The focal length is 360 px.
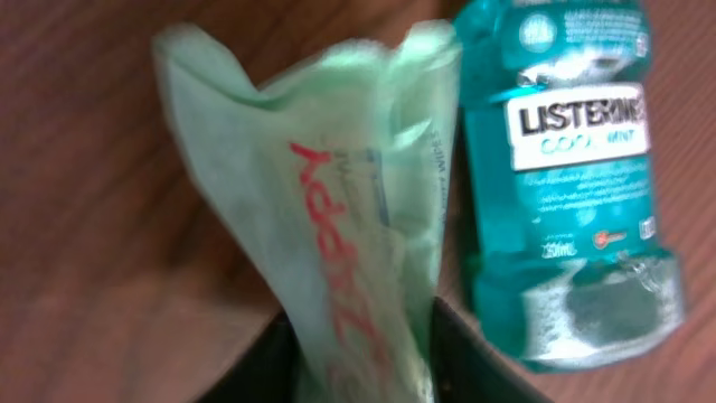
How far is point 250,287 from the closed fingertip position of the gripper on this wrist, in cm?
5.7

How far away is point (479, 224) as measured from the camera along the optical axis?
0.143 m

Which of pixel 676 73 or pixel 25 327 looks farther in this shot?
pixel 676 73

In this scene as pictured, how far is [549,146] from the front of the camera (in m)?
0.126

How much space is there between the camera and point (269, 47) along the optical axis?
13.8 cm

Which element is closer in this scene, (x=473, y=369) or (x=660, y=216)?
(x=473, y=369)

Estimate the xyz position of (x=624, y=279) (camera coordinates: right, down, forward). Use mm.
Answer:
(95, 28, 126)

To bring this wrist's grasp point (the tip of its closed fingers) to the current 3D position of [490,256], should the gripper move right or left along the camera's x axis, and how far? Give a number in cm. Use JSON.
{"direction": "right", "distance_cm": 5.2}

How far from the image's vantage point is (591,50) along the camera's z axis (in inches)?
4.99

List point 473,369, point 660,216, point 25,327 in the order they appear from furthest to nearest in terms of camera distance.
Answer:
1. point 660,216
2. point 25,327
3. point 473,369

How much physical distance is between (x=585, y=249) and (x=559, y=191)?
2.2cm

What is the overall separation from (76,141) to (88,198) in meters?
0.020

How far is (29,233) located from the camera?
0.396 feet

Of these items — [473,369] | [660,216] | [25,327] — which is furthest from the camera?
[660,216]

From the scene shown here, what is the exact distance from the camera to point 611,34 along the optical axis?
128 mm

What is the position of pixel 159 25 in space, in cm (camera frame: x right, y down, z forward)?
(-7.1, -6.3, 13.0)

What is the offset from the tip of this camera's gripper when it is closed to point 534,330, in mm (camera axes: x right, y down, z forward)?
(62, 10, 29)

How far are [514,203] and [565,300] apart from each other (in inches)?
1.47

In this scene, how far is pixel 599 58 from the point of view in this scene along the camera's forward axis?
0.417 ft

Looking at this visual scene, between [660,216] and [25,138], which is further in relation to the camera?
[660,216]

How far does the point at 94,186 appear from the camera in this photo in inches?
4.92

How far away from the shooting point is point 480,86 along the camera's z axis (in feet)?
0.445

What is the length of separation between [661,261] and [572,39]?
86 millimetres

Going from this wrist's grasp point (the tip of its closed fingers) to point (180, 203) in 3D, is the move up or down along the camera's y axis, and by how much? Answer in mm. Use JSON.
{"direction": "up", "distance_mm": 34}

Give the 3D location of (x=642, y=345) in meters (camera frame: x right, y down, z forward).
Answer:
(0.102, 0.051, 0.127)

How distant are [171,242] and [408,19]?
0.128 meters
